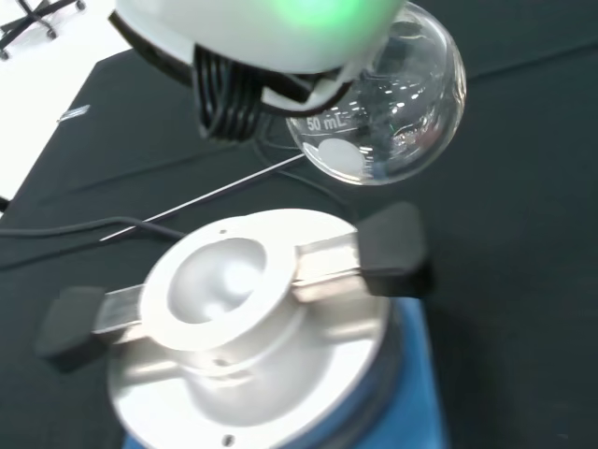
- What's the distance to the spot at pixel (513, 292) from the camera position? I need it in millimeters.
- Depth: 342 mm.
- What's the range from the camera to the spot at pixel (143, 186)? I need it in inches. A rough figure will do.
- Its depth is about 22 in.
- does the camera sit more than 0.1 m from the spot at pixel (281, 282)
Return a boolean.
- true
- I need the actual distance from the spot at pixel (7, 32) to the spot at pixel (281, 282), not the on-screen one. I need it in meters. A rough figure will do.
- Close to 3.43 m.
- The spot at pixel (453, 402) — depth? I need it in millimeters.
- The depth is 306 mm.
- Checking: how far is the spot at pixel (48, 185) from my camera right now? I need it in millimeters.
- It's about 619 mm away.
